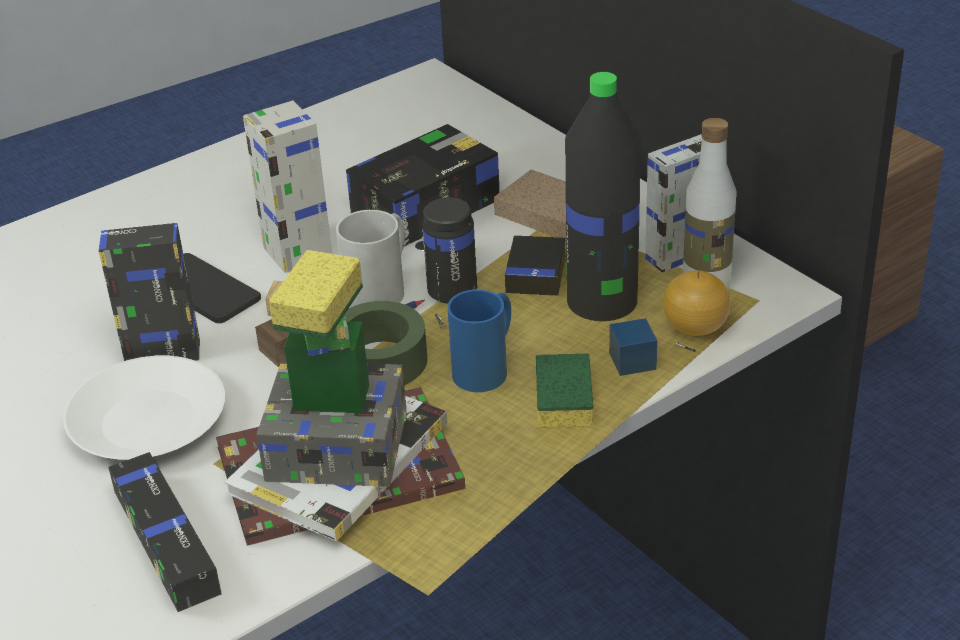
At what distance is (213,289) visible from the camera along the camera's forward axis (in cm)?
196.2

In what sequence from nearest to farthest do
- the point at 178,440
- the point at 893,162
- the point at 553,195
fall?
the point at 178,440, the point at 553,195, the point at 893,162

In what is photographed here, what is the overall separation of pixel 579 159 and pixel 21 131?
247.8cm

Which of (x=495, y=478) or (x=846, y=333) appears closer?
(x=495, y=478)

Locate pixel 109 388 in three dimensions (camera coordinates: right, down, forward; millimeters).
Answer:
(-435, 80, 1802)

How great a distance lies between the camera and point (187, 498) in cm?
166.5

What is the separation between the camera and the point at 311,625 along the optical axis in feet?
8.244

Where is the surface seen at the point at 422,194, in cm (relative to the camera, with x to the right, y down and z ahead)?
(-7.5, -16.5, 201.3)

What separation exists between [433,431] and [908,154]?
1490 millimetres

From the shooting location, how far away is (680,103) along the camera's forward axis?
205.0 cm

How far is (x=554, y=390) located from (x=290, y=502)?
331 mm

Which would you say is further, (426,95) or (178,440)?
(426,95)

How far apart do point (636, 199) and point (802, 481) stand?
0.584 m

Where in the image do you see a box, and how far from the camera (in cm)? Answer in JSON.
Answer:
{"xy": [535, 265], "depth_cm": 193.5}

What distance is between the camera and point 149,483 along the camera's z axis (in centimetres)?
162.9

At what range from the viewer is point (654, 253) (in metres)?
1.961

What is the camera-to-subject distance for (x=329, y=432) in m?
1.586

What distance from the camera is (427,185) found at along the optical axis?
6.600 feet
